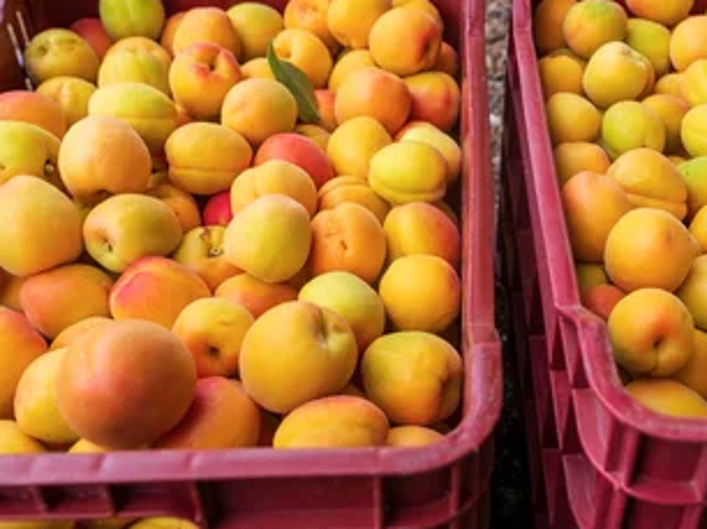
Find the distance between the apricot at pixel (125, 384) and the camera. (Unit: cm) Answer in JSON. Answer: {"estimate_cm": 44.1}
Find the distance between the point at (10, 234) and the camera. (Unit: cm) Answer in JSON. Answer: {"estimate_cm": 51.2}
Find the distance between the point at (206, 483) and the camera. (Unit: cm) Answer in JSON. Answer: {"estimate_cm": 41.0}
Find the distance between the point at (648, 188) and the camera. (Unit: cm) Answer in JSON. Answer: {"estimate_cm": 55.9}
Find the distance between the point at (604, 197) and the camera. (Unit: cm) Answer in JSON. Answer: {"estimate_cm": 54.0}
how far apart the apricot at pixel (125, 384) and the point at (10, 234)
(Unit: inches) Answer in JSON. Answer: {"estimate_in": 4.2}
